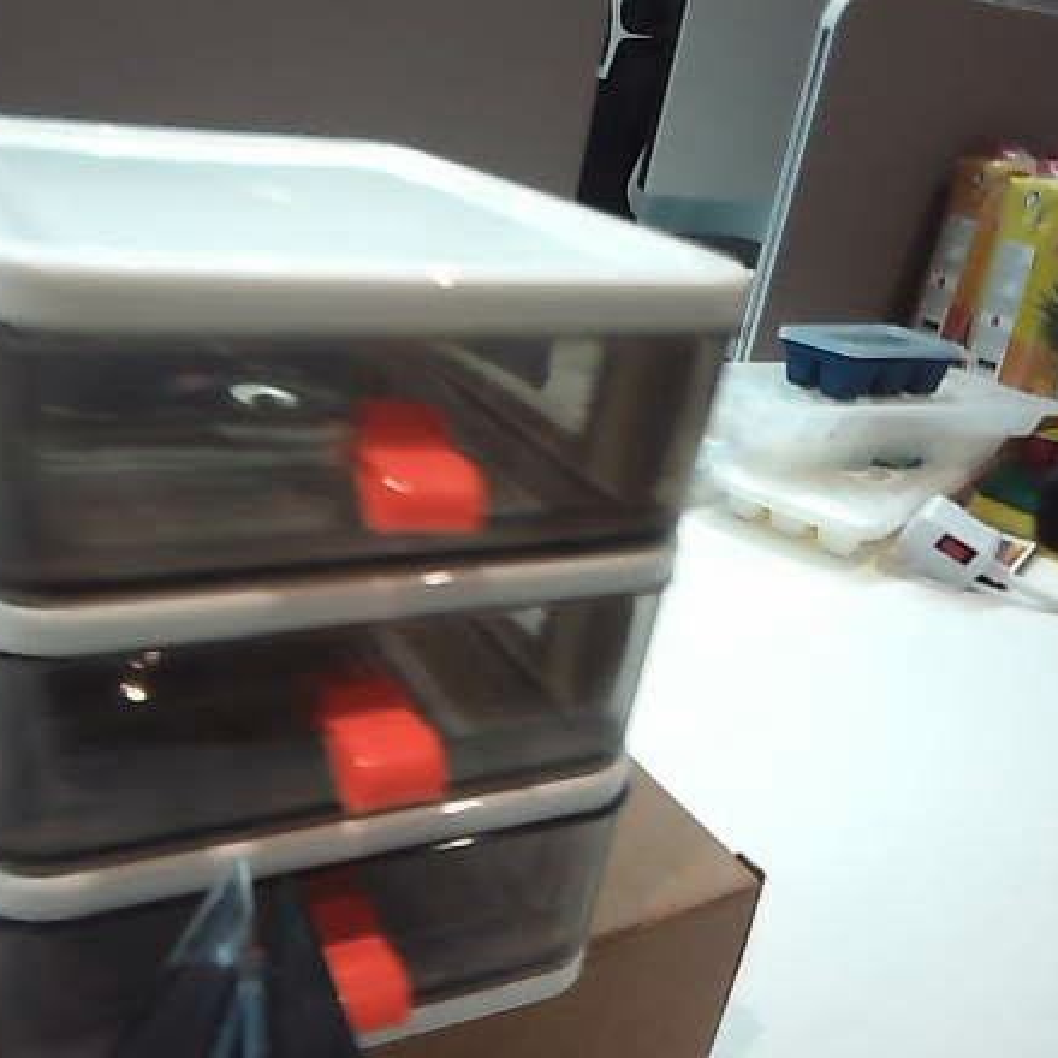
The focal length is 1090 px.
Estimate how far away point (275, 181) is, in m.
0.259
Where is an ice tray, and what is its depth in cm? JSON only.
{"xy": [878, 364], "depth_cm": 72.7}
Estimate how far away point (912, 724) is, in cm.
52.8
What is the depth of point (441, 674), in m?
0.210
